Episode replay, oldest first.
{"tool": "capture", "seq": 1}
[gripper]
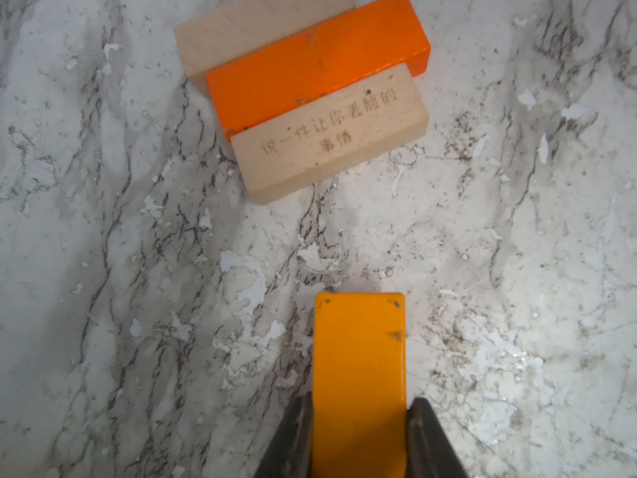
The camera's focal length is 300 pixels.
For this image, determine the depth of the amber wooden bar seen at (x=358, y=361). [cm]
The distance between the lens and the amber wooden bar seen at (x=358, y=361) is 8.4 cm.
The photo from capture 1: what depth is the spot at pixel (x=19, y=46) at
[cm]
Along the camera's viewing axis, the spot at pixel (x=19, y=46) is 16.9 cm out.
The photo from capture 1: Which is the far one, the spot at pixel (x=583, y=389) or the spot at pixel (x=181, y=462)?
From the camera's viewpoint, the farther of the spot at pixel (x=583, y=389) and the spot at pixel (x=181, y=462) is the spot at pixel (x=181, y=462).
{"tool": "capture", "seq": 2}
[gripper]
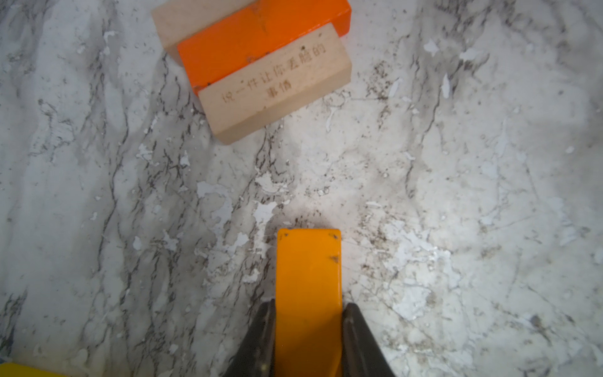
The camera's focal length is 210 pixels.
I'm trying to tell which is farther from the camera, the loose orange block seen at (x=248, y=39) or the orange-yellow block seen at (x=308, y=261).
Of the pair the loose orange block seen at (x=248, y=39) and the orange-yellow block seen at (x=308, y=261), the one farther out is the loose orange block.
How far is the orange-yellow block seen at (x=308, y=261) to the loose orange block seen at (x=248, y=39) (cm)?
Measured in 3D, the distance from the orange-yellow block seen at (x=308, y=261) to the loose orange block seen at (x=248, y=39) is 11.0 cm.
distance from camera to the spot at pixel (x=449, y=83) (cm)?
The distance between the lens and the spot at pixel (x=449, y=83) is 11.3 cm.
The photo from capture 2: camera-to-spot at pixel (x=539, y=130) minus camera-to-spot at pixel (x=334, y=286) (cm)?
Relative to the spot at pixel (x=334, y=286), the spot at pixel (x=539, y=130) is further back by 2.3 cm.
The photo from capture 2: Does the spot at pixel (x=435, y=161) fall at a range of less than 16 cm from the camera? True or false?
true
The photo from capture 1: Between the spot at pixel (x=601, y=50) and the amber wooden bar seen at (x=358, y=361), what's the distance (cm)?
As the crow flies, the spot at pixel (x=601, y=50) to the amber wooden bar seen at (x=358, y=361) is 16.1 cm.
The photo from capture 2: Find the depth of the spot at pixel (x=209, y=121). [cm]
Along the camera's viewing axis, the spot at pixel (x=209, y=121) is 10.9 cm out.
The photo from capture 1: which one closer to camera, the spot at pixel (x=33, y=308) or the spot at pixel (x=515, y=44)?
Between the spot at pixel (x=33, y=308) and the spot at pixel (x=515, y=44), the lens is nearest to the spot at pixel (x=515, y=44).
